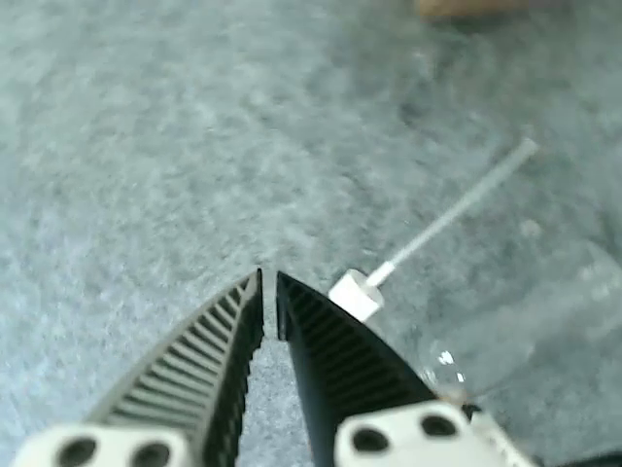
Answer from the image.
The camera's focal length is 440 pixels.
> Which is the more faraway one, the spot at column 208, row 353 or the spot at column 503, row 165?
The more distant is the spot at column 503, row 165.
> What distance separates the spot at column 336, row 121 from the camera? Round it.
I'd say 8 inches.
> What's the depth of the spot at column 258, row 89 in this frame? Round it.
I'd say 8 inches.
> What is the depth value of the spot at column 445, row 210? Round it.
Roughly 8 inches.
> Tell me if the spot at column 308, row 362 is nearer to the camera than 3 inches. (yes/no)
no
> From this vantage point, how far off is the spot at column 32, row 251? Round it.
Somewhere near 10 inches.
